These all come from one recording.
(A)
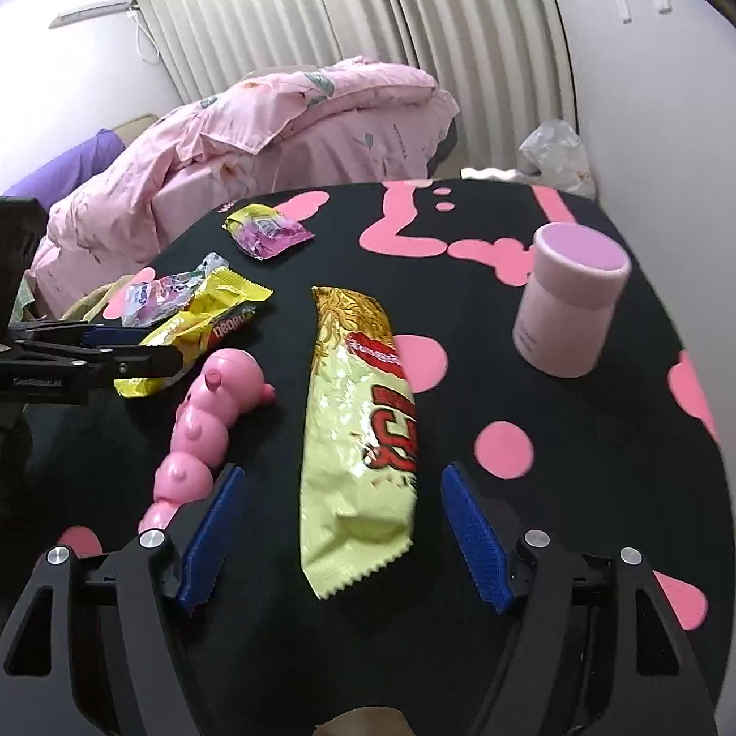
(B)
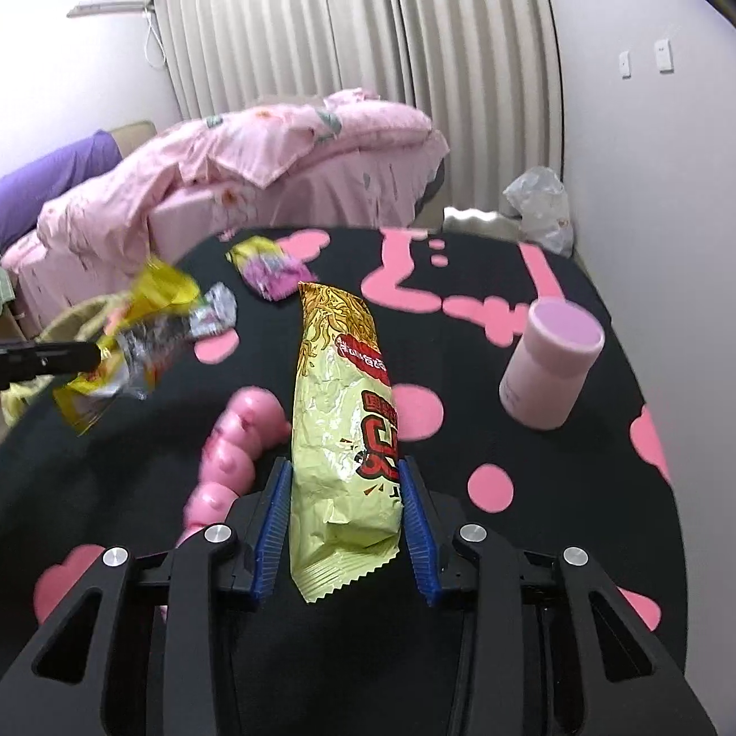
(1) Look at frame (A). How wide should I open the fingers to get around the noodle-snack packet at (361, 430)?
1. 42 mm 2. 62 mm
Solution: 1
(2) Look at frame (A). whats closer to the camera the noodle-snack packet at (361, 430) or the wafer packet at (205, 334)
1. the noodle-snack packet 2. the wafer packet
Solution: 1
